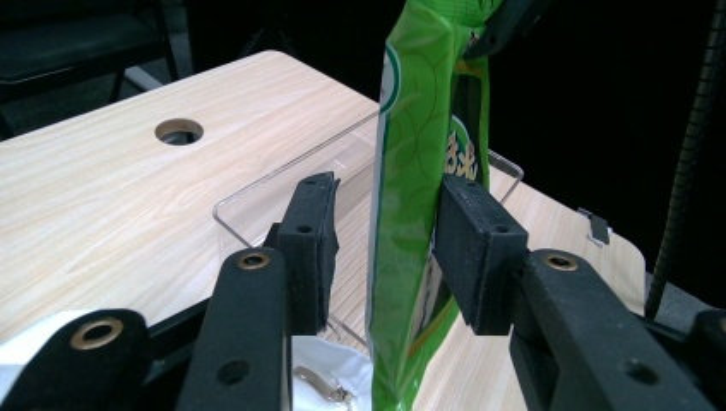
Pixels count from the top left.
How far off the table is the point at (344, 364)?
8.9 centimetres
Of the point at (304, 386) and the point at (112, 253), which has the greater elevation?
The point at (304, 386)
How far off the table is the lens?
28.2 centimetres
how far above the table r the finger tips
20.4 centimetres
